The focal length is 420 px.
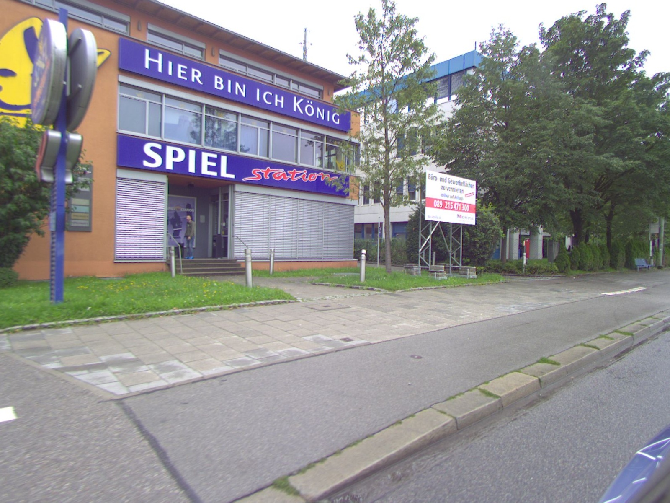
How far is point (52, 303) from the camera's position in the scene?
6.07 m

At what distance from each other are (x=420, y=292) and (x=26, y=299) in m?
8.34

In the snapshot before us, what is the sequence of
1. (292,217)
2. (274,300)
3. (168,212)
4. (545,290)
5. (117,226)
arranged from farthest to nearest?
(292,217) > (168,212) > (117,226) > (545,290) > (274,300)

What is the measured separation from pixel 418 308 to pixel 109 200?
10.9 meters

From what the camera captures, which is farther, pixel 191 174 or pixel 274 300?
pixel 191 174

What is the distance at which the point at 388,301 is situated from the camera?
905 centimetres

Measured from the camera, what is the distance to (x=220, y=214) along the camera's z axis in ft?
57.5

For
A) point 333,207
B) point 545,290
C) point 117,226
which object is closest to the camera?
point 545,290

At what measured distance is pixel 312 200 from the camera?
19577mm

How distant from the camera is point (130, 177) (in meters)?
14.0

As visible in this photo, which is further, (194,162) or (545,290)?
(194,162)

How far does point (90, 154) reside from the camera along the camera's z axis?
13139mm

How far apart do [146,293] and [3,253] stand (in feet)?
17.1

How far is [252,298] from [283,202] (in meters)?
10.9

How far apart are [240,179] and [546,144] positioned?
1317cm

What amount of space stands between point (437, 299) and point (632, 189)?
641 inches

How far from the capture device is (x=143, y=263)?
566 inches

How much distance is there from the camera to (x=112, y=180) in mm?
13586

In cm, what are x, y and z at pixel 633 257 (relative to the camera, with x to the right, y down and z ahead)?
(1817, 35, 2618)

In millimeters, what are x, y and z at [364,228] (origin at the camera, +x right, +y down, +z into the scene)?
(2717, -2045, 38367)

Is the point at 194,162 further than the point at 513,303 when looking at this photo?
Yes

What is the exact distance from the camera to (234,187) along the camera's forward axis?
16.8m

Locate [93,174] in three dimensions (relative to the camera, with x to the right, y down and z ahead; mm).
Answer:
(-7893, -2422, 13201)
